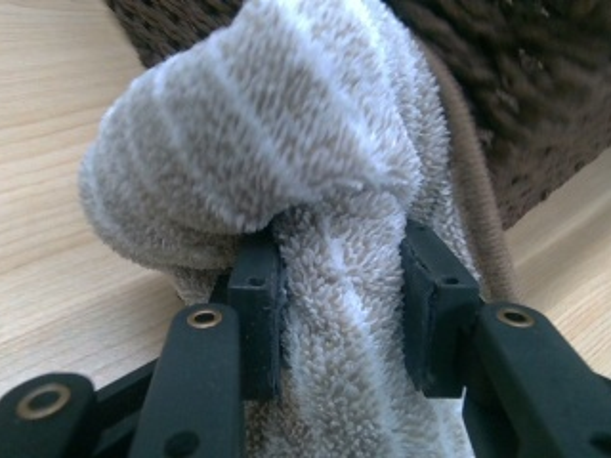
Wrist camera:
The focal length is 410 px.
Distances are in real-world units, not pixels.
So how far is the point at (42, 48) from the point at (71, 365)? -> 17.7 cm
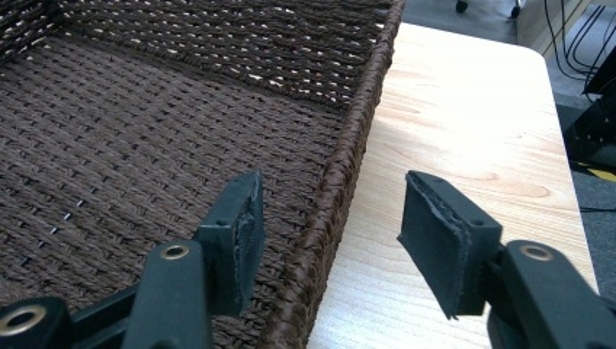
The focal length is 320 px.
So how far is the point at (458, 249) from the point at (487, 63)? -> 37.7 cm
